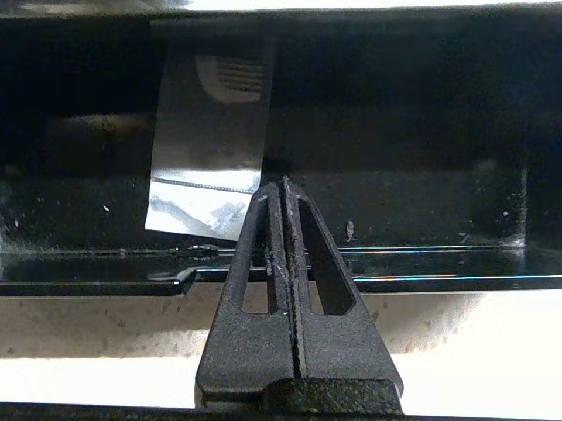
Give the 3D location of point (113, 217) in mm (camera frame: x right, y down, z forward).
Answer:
(-65, 3, 142)

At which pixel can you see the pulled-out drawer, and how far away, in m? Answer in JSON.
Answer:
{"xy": [401, 210], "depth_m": 0.154}

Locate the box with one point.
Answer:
(49, 286)

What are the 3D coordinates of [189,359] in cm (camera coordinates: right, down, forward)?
(-3.6, 5.9, 14.5)

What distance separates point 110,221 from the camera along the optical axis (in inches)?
5.59

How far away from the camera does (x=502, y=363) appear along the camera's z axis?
0.511ft

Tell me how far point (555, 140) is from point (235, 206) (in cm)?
12.0

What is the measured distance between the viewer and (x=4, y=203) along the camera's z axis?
0.138 m

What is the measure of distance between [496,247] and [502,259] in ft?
0.066

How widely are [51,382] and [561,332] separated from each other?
0.202 m

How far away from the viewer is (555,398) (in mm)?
157

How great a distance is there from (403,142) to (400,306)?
6.5 centimetres

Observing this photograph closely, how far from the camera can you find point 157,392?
14.4 centimetres

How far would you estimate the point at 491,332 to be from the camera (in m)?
0.155

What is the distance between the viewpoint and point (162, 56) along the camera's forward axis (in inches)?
5.54

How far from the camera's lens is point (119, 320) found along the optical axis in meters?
0.142
